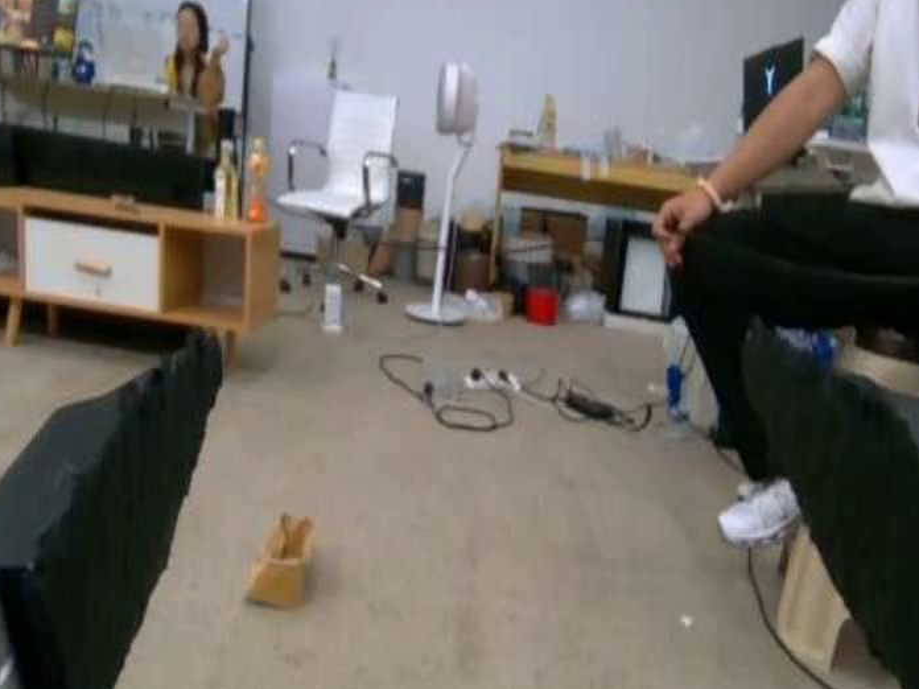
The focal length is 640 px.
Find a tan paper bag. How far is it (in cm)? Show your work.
Position in the image: (283, 560)
Endpoints: (260, 555), (309, 567)
Size in the image = sqrt((309 - 260)^2 + (567 - 555)^2) = 50 px
True size: about 8.5 cm
Distance from the camera = focal length * true size / size in the image = 640 * 8.5 / 50 = 108.8 cm
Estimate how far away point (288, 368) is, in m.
2.269
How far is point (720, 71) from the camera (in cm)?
454.5
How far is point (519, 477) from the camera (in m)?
1.708
